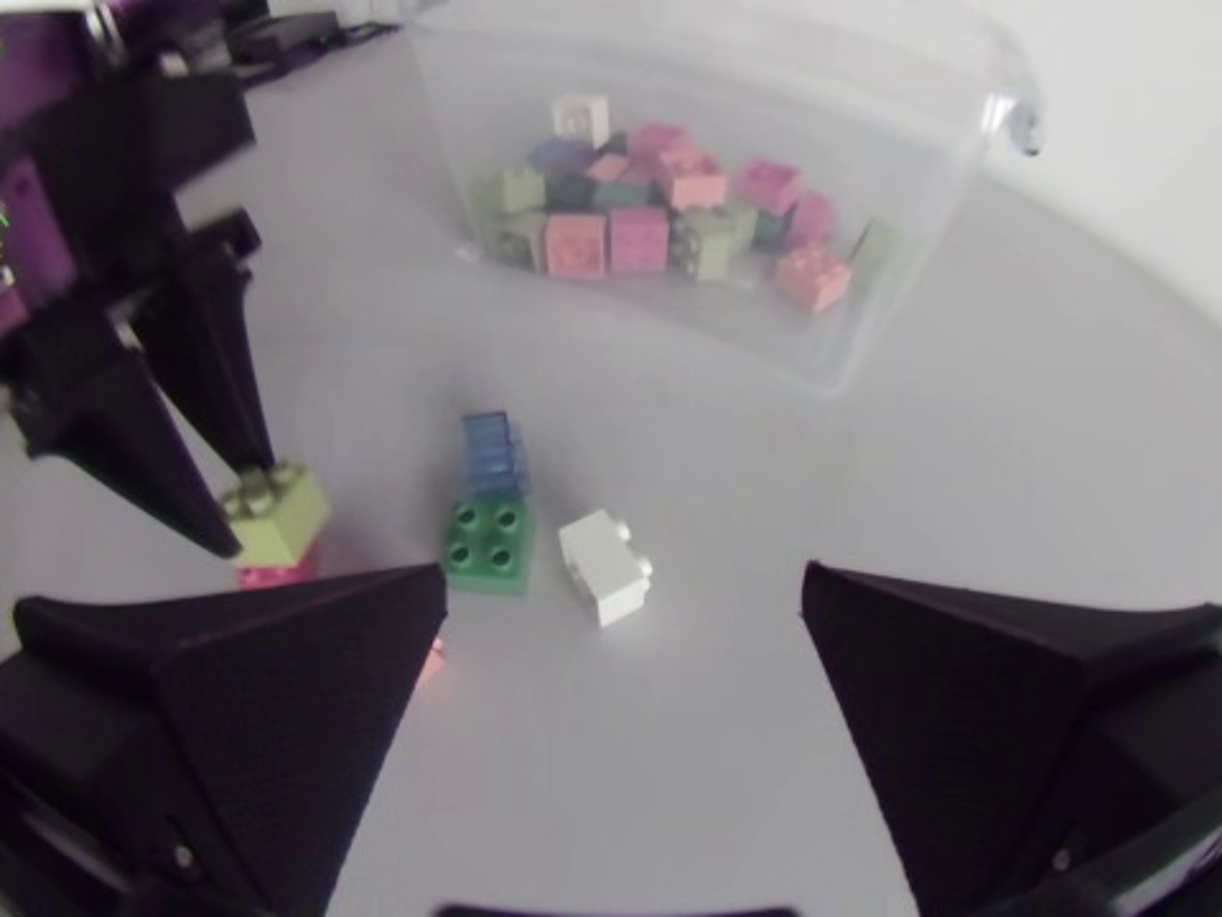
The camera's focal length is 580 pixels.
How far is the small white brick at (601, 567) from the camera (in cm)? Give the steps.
Actual size: about 2.3 cm
Edge pixels: (577, 582), (632, 550)
Size in pixels = sqrt((632 - 577)^2 + (582 - 550)^2) = 64 px
Distance = focal length * actual size / size in pixels = 580 * 2.3 / 64 = 20.8 cm
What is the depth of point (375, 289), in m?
0.327
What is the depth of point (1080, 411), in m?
0.282
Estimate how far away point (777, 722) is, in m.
0.194
